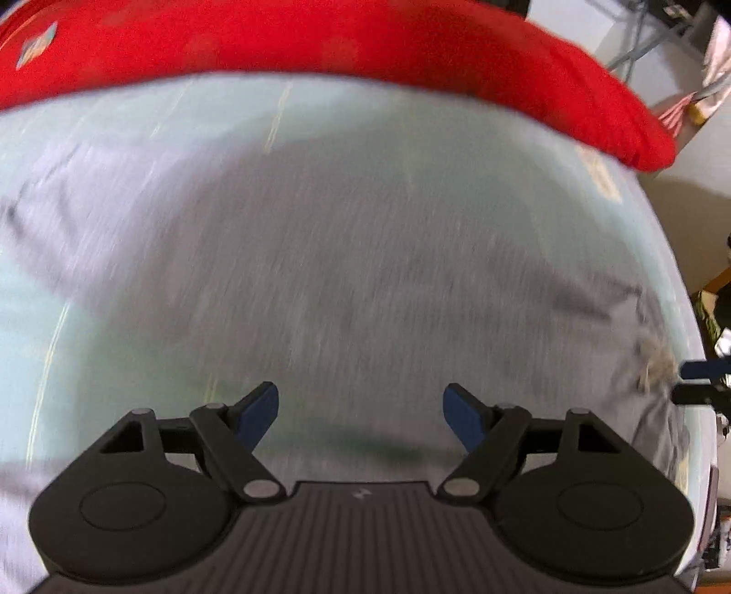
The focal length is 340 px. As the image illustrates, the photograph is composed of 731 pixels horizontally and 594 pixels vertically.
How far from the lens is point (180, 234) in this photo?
257mm

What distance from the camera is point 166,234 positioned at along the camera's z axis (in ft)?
0.83

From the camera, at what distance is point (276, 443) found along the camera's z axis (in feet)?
0.66

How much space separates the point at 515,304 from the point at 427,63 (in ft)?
1.30

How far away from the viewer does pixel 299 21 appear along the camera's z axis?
35.2cm

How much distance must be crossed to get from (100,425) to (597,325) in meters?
0.47

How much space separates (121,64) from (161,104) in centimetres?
13.5

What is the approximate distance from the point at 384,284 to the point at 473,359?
9.1 centimetres

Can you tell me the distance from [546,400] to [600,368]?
9.3cm

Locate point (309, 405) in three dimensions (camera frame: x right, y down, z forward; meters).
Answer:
(-0.036, 0.065, 0.217)

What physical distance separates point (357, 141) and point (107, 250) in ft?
0.95

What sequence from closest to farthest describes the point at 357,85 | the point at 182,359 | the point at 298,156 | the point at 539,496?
the point at 539,496, the point at 182,359, the point at 298,156, the point at 357,85

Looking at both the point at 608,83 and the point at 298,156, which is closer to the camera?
the point at 298,156

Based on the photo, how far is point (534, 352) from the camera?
26.8 cm

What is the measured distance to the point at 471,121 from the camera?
452 mm

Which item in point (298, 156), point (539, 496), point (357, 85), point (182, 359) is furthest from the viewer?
point (357, 85)

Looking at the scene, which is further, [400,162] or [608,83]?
[608,83]

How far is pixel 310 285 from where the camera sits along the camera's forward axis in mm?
258

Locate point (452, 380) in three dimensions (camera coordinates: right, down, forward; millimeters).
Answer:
(64, 54, 242)

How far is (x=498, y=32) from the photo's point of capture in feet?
1.43

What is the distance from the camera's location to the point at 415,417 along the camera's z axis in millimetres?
226

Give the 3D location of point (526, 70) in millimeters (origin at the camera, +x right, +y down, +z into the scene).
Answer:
(287, -421, 444)
